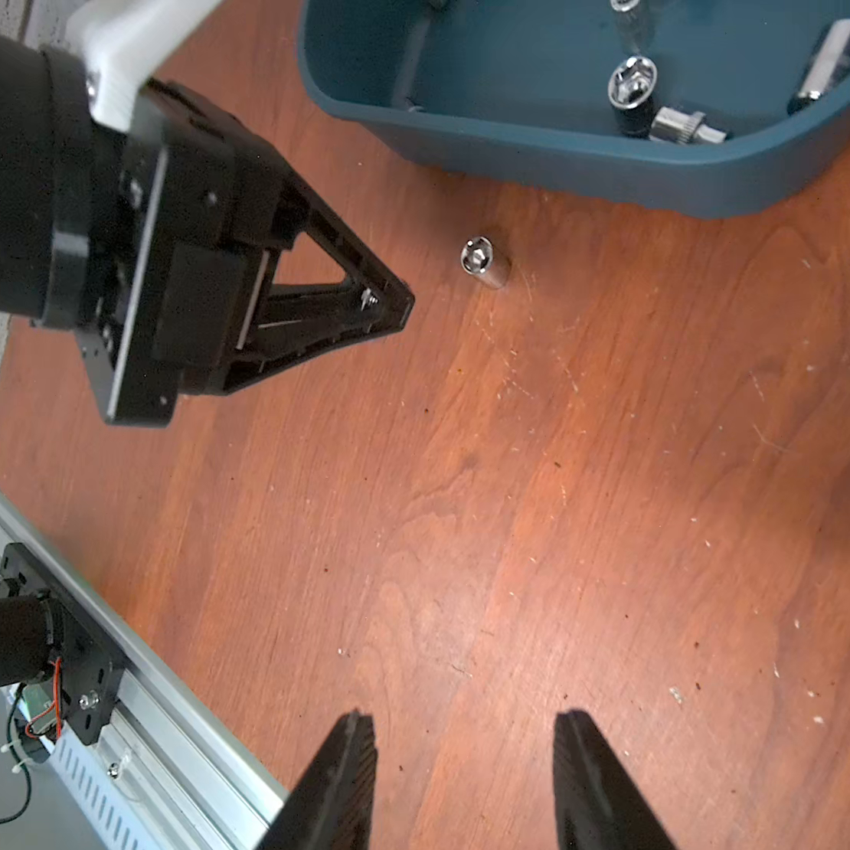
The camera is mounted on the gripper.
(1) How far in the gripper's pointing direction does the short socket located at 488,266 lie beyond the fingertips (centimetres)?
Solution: 18.3 cm
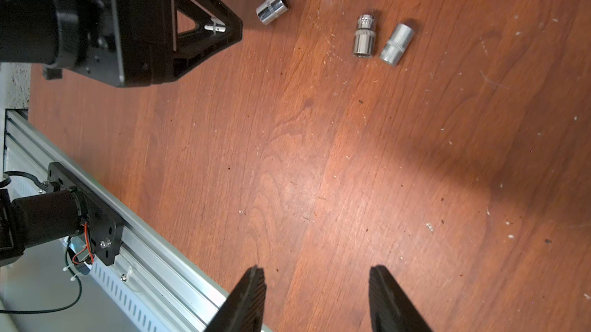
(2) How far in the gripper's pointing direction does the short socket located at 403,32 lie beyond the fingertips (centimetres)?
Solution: 11.3 cm
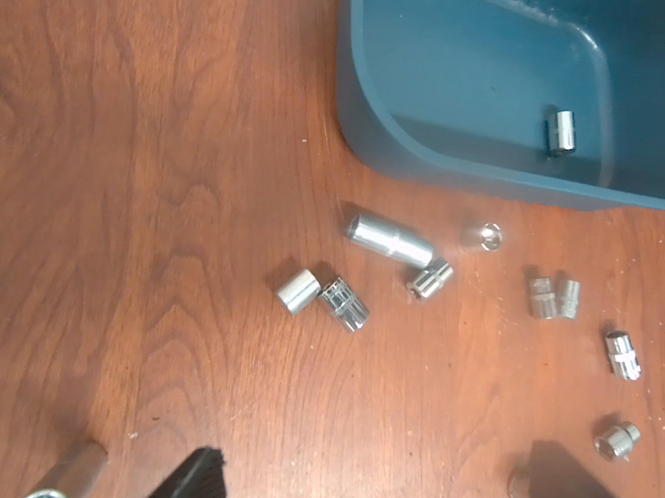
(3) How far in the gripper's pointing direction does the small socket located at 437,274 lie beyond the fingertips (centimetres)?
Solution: 13.0 cm
